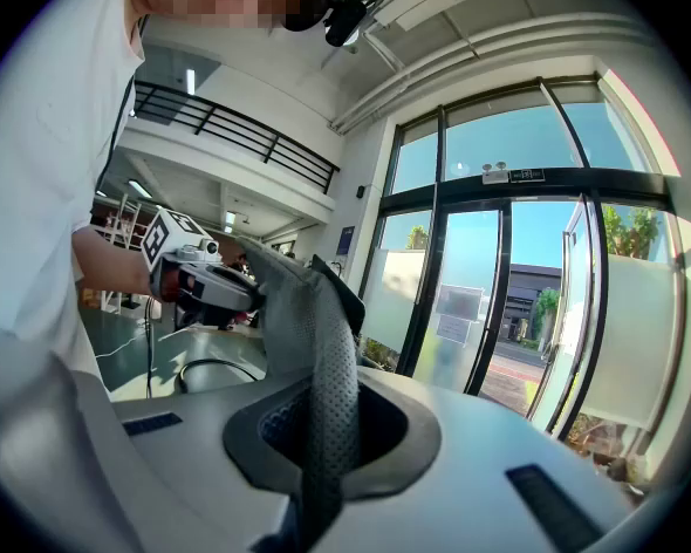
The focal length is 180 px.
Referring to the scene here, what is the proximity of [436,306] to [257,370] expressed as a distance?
2024 mm

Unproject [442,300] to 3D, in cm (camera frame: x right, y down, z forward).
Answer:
(92.2, 22.9, 157.2)

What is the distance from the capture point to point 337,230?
8.687 feet

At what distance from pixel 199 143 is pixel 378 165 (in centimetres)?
256.7

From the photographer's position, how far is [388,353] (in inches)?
76.08

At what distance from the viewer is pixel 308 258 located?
320.9 cm

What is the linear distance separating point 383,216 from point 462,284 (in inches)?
54.04

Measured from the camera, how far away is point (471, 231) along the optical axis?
1.46 meters

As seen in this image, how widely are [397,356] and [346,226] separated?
72.24 inches

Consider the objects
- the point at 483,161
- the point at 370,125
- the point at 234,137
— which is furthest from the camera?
the point at 370,125

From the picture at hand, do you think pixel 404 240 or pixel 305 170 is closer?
pixel 404 240

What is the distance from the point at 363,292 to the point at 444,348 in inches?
47.70

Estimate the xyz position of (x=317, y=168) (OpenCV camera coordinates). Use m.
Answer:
(-0.482, -1.944, 2.852)

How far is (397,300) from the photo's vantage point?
196.8 centimetres

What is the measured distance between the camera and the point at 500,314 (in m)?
1.14

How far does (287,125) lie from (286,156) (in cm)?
58.9

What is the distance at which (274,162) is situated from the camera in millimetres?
2444

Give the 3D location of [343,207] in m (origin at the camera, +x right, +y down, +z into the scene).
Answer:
(-0.024, -1.069, 2.651)

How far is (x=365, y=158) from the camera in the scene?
8.068 feet

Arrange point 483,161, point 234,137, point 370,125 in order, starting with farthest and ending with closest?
point 370,125 > point 234,137 > point 483,161

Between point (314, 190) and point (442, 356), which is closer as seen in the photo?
point (442, 356)

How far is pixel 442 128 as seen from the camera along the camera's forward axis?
1.76 m
